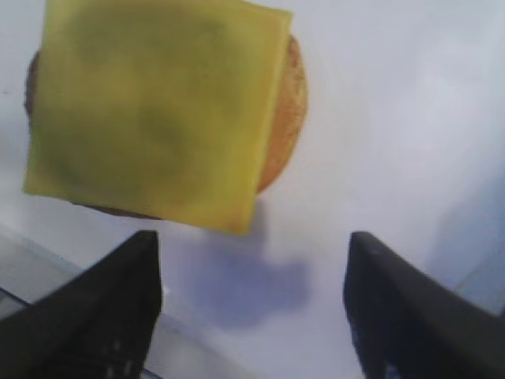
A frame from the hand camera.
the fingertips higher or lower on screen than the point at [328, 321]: Higher.
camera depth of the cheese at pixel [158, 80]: 16.1 cm.
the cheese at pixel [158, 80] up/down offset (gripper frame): 4.1 cm up.
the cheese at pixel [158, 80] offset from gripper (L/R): 3.4 cm left.
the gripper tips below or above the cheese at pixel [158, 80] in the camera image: Below.
